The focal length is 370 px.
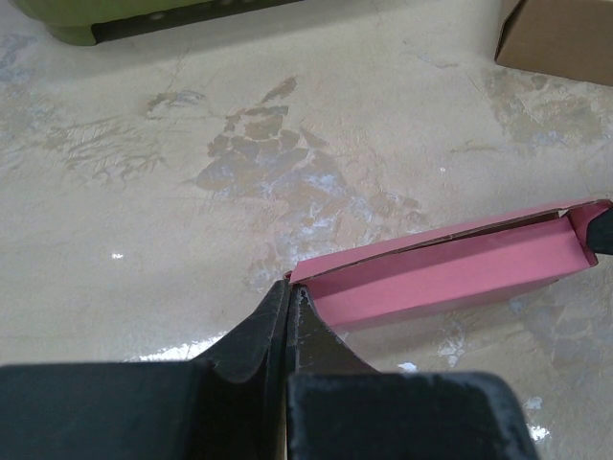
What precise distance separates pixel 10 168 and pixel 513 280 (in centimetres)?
33.9

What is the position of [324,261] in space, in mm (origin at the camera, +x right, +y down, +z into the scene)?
(5, 11, 150)

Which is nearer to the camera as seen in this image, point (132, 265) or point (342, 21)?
point (132, 265)

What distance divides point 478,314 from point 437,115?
0.148 metres

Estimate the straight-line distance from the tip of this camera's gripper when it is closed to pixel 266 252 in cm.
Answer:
9.8

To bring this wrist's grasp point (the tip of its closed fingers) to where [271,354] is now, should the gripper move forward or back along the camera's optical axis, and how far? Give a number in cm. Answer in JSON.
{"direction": "back", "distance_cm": 6.6}

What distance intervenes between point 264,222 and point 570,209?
0.558 feet

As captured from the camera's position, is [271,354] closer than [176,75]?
Yes

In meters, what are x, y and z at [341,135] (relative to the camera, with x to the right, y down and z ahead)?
(0.021, -0.072, 0.275)

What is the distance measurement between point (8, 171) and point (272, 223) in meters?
0.205

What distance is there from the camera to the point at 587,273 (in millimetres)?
230

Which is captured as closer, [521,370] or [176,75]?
[521,370]

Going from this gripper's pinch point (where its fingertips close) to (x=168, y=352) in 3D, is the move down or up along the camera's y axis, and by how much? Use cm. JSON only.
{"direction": "down", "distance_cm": 4.7}

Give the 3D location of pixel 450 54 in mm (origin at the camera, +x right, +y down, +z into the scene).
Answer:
(112, -145, 300)

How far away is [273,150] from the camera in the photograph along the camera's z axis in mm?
272

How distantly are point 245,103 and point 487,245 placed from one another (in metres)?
0.213

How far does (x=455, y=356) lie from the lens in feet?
0.706

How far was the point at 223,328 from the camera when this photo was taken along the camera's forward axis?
0.227m

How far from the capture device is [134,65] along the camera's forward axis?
309 mm

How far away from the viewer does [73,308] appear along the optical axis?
0.234 metres

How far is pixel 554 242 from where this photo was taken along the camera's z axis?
0.496 feet

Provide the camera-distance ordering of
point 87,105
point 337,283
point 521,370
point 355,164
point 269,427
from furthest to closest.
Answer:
point 87,105 > point 355,164 > point 521,370 > point 337,283 > point 269,427

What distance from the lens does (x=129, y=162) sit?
0.896ft

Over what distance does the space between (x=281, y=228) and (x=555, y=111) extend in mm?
222

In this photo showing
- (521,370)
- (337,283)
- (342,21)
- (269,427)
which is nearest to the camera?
(269,427)

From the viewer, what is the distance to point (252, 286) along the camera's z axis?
23.6cm

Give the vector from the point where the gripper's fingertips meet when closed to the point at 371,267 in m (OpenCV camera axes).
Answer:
(0.031, -0.011, 0.001)
